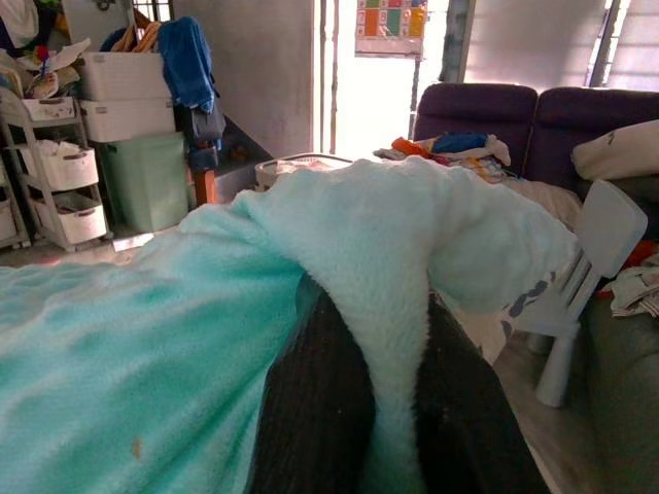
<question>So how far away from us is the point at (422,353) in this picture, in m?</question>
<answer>It's about 0.062 metres away.</answer>
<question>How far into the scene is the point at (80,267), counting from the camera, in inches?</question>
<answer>Its depth is about 7.4 inches.</answer>
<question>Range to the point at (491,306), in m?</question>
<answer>I'd say 0.135 metres.</answer>
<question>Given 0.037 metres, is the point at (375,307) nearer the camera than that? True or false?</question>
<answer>false</answer>
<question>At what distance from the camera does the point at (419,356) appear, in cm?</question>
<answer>About 6.2 centimetres.</answer>
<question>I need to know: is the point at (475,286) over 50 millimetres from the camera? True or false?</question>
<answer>true</answer>
